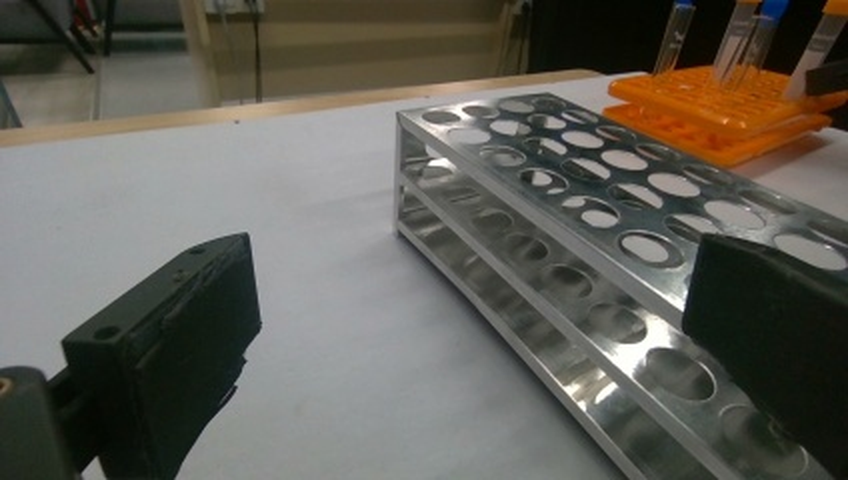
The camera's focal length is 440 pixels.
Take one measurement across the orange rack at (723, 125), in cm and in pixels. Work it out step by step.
Physical size ≈ 21.2 cm
Edge pixels: (613, 106), (822, 126)
Apparent size = √((822 - 613)² + (126 - 106)²) = 210 px
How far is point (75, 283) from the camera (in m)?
0.199
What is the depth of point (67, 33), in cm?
250.6
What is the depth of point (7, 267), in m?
0.205
